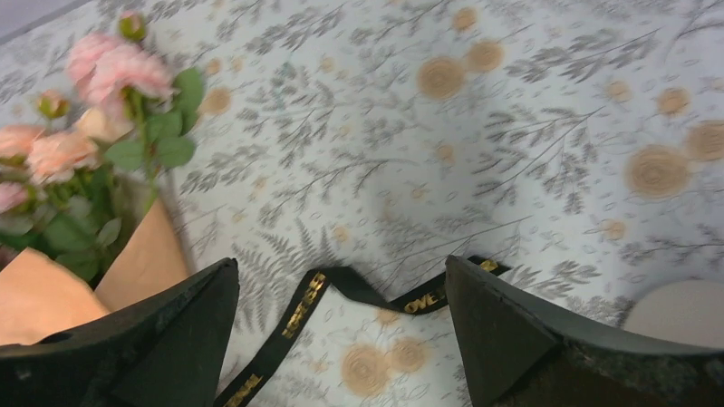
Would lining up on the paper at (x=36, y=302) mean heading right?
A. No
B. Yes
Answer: A.
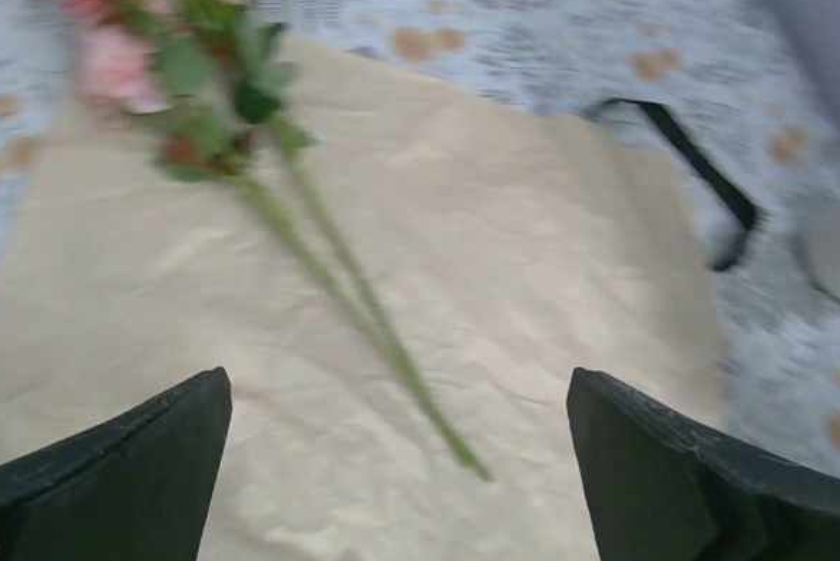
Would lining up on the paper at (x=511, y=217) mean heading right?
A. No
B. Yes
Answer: B.
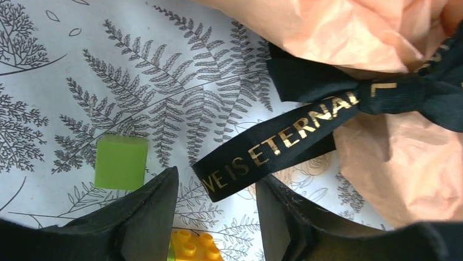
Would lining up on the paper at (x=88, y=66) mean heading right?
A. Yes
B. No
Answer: B.
